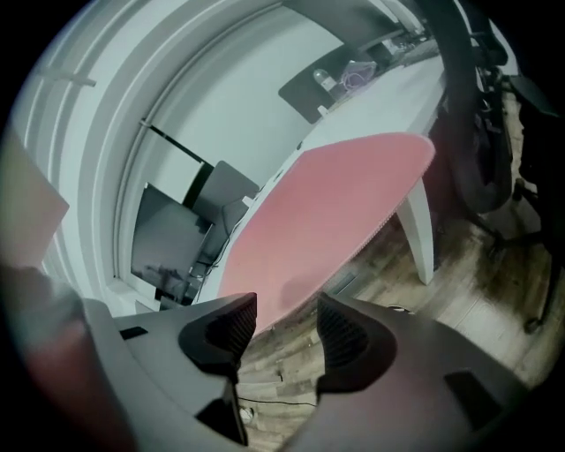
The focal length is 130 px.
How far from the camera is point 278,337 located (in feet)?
3.548

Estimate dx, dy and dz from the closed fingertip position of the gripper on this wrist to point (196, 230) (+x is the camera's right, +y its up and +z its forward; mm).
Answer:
(-398, 41, 459)

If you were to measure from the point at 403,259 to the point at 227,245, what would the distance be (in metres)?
1.011

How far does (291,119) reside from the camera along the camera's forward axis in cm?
77.1

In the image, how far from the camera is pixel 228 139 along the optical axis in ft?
2.537

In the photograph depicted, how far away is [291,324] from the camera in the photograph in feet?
3.495

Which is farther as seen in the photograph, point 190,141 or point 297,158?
point 190,141

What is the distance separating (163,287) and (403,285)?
56.90 inches

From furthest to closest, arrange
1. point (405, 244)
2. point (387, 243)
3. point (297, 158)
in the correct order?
point (387, 243)
point (405, 244)
point (297, 158)

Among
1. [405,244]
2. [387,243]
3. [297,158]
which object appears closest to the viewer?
[297,158]

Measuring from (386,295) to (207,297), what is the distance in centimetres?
92.0

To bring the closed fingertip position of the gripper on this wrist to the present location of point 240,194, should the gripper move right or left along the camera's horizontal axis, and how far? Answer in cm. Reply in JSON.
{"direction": "left", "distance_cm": 21.2}

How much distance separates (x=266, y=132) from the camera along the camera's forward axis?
0.792m

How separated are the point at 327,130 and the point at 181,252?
83.9 cm

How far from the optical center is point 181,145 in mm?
729

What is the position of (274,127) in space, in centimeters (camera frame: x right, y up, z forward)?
(-5.7, 67.7, 78.3)

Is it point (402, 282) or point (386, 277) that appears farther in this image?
point (386, 277)

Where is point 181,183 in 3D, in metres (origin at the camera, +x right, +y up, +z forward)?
(-0.760, 0.336, 0.839)

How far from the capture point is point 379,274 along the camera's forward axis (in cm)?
70.8

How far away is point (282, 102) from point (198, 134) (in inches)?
24.21

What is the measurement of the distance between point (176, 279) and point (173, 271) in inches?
2.63

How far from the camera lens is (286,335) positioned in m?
1.036

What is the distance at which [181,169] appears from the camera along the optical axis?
2.628ft

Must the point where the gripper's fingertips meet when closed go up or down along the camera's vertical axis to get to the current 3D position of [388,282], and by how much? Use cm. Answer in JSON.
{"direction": "down", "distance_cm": 26.6}

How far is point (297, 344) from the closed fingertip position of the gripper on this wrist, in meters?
1.209

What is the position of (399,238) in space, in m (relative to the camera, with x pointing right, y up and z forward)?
(0.741, -0.068, 0.706)

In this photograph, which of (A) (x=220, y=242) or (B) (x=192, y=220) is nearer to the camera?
(B) (x=192, y=220)
